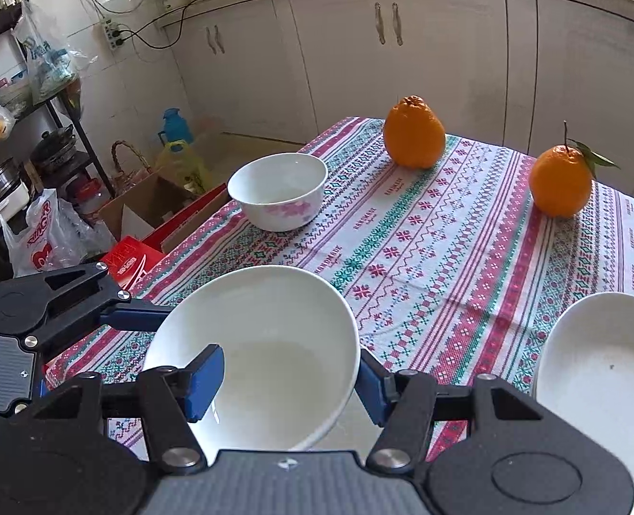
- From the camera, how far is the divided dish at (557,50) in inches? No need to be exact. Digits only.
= no divided dish in view
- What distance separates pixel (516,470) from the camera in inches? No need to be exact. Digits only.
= 2
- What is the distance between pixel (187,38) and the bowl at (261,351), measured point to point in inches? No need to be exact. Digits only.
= 69
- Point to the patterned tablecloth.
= (443,255)
